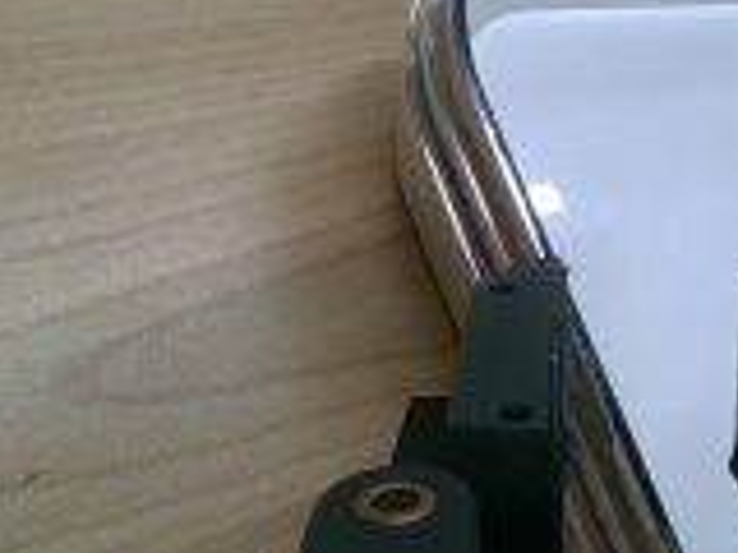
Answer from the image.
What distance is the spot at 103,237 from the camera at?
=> 12.3 centimeters.
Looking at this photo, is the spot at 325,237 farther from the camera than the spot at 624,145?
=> No.
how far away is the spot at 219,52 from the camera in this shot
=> 14.0 centimeters.
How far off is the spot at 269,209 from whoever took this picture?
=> 13.4 centimeters.
